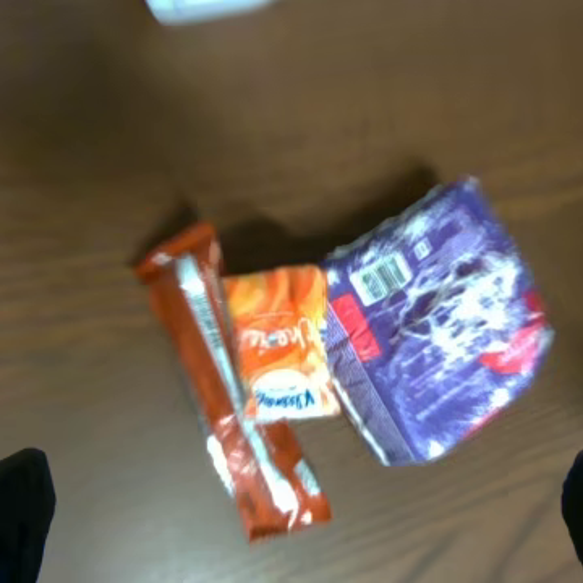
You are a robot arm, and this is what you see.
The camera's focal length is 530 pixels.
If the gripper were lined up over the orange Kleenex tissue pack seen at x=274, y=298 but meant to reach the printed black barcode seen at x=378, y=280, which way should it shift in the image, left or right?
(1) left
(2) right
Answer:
2
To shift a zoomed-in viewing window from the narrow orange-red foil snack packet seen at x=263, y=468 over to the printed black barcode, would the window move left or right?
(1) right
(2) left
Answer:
1
